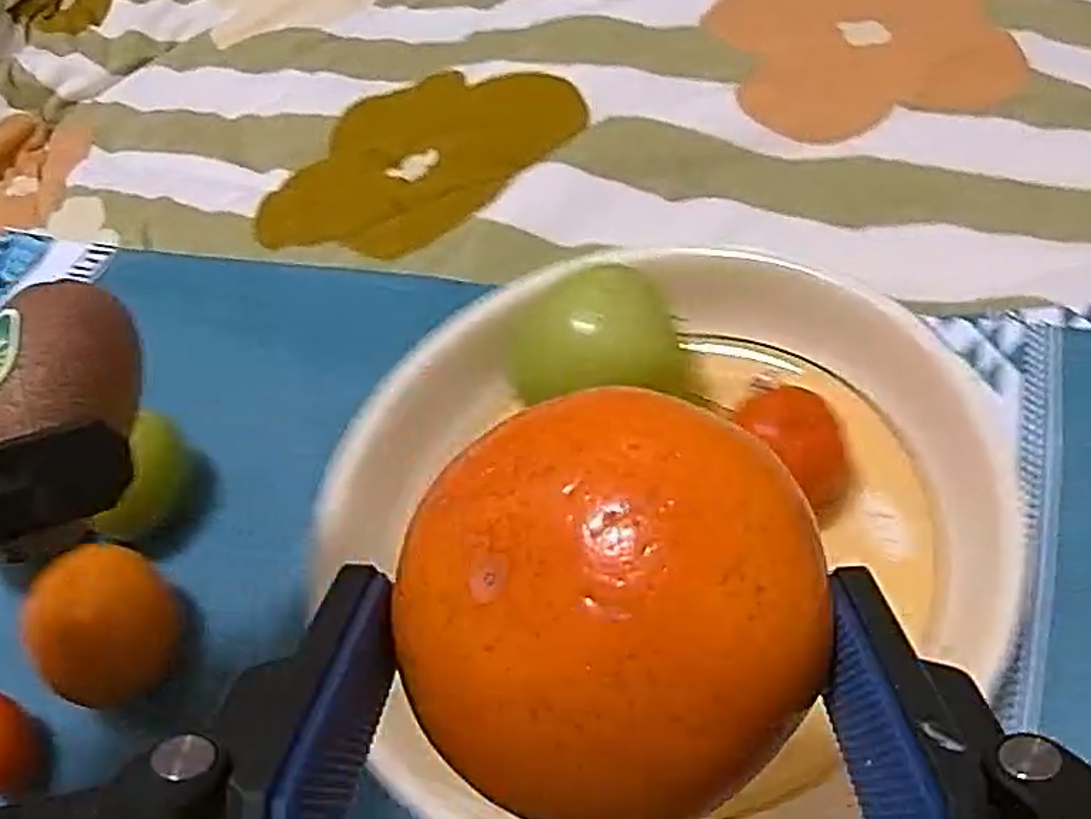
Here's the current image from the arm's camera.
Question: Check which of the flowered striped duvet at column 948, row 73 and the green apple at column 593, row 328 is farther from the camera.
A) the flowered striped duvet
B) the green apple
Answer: A

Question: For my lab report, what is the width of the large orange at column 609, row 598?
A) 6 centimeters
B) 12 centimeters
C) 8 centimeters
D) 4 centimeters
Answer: A

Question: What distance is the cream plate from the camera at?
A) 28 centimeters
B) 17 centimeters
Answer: A

